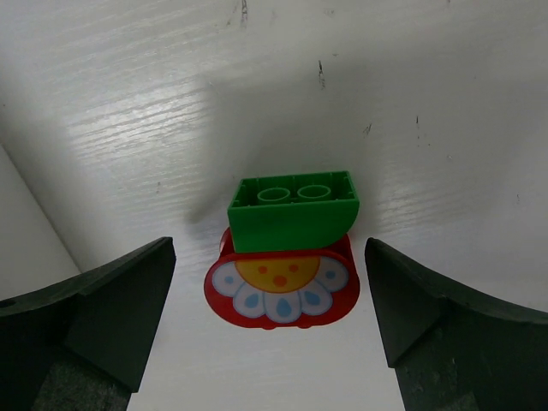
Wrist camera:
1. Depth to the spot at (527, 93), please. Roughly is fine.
It's about 5 inches away.
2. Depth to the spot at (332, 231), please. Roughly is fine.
It's about 5 inches away.
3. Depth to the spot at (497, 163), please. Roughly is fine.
It's about 6 inches away.
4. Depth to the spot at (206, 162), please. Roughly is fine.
It's about 6 inches away.
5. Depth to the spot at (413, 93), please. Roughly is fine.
It's about 5 inches away.
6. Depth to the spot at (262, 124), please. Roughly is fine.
It's about 5 inches away.
